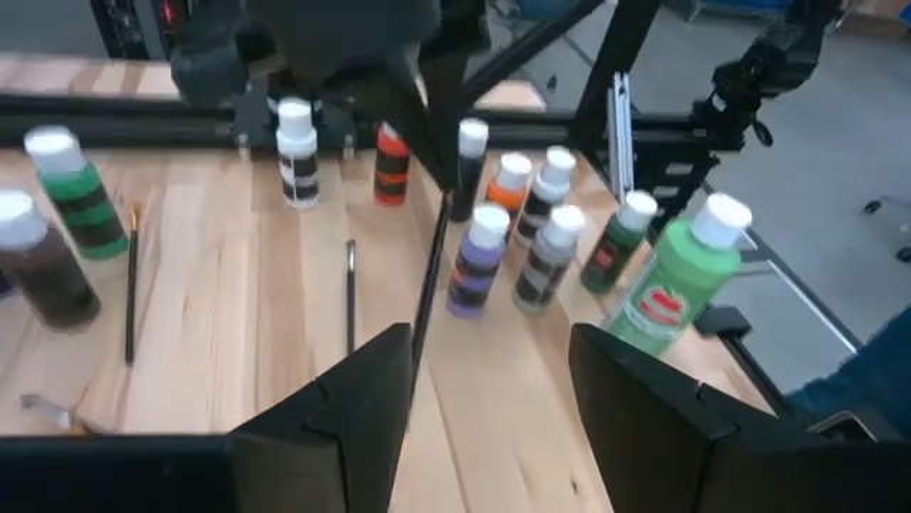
Q: If the photo is flipped horizontally, on which side of the green bottle at (693, 261) would the thin paintbrush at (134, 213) appear: left or right?
A: right
Q: To keep a tool well away from the green bottle at (693, 261), on which side of the thin paintbrush should it wait, left or right in the image?
A: left
